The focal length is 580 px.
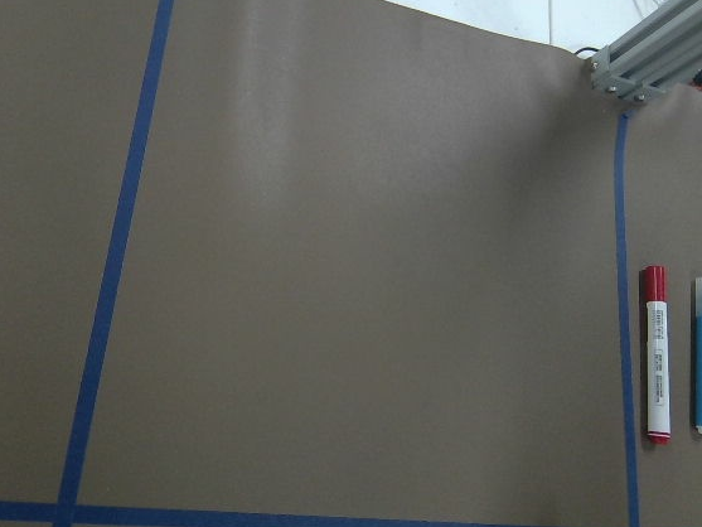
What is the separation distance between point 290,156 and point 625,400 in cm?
32.6

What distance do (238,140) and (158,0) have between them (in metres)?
0.118

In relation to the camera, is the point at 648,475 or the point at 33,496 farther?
the point at 648,475

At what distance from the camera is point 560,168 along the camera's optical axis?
0.501 metres

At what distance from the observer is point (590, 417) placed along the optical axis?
458 millimetres

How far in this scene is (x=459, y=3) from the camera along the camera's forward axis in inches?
25.29

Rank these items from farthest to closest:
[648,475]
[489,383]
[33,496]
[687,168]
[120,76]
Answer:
[687,168]
[648,475]
[489,383]
[120,76]
[33,496]

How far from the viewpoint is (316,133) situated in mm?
434

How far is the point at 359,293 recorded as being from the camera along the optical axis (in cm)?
41.8

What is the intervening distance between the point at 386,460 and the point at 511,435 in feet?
0.327

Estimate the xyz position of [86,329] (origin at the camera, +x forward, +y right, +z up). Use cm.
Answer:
(35.6, -16.2, -4.1)

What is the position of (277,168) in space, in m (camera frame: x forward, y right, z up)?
(0.418, -0.053, 0.068)

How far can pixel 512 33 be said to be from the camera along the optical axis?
0.657 m

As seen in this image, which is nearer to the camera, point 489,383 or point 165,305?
point 165,305

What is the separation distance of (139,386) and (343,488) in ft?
0.482

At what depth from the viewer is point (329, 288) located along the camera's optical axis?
41.2cm

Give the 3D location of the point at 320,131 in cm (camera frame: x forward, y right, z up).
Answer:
(43.6, -2.3, 9.9)

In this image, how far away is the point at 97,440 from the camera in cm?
34.5

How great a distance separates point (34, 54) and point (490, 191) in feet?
1.131

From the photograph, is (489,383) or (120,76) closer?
(120,76)

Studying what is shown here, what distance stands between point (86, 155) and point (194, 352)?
0.147m

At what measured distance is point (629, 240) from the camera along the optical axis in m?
0.509

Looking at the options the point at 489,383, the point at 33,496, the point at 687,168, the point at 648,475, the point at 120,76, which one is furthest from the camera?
the point at 687,168
